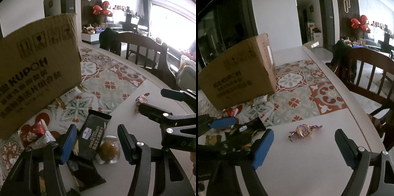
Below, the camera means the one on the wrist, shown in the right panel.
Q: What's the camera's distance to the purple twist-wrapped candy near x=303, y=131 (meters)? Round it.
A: 0.14 m
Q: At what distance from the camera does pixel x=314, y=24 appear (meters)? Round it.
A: 2.90 m
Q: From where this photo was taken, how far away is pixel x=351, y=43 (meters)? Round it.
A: 1.59 m
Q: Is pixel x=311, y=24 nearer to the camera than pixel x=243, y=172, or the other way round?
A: pixel x=243, y=172
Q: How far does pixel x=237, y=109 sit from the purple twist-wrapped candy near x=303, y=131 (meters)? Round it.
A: 0.19 m
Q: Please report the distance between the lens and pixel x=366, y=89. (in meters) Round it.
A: 0.32 m
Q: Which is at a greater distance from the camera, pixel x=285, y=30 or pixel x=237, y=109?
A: pixel x=285, y=30
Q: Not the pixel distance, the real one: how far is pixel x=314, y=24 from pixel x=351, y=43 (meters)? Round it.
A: 2.26 m
